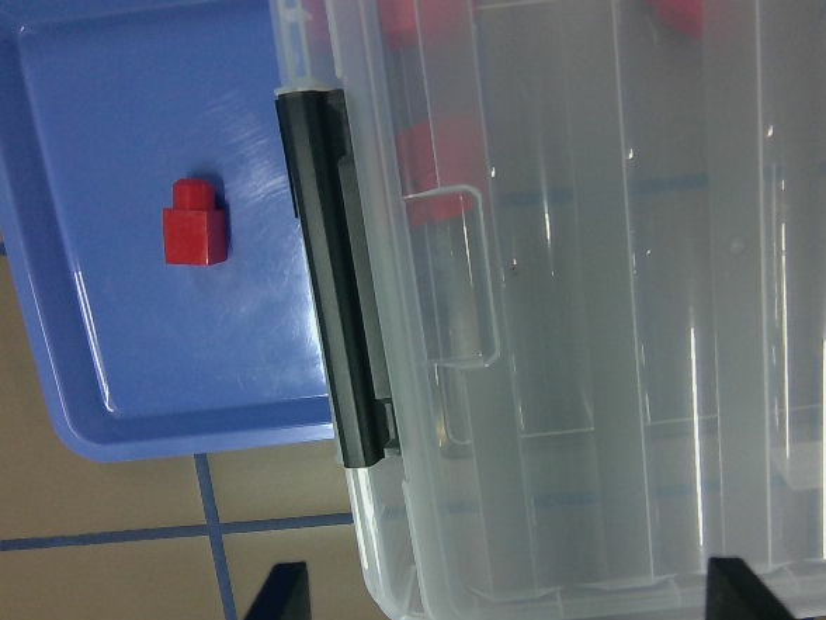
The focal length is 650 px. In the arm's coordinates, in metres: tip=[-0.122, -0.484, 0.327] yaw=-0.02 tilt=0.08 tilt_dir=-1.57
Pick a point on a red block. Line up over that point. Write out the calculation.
Red block: at (194, 232)
Going straight down, the gripper lands at: (471, 330)
Offset right in the picture ≈ -0.189 m
Offset up in the picture ≈ 0.076 m
Picture right, in the arm's axes = (cos(yaw), sin(yaw)) = (cos(-0.02), sin(-0.02)) = (1.000, -0.020)
Picture up, in the arm's axes = (-sin(yaw), cos(yaw)) = (0.020, 1.000)
Move = offset right · picture right + offset up · picture up = -0.189 · (1.000, -0.020) + 0.076 · (0.020, 1.000) = (-0.187, 0.080) m
New position = tip + move = (-0.122, -0.484) + (-0.187, 0.080) = (-0.309, -0.404) m
Length of the move = √((-0.187)² + 0.080²) = 0.203 m
Lined up before the move (within 0.02 m)? 0.203 ≥ 0.02, so no
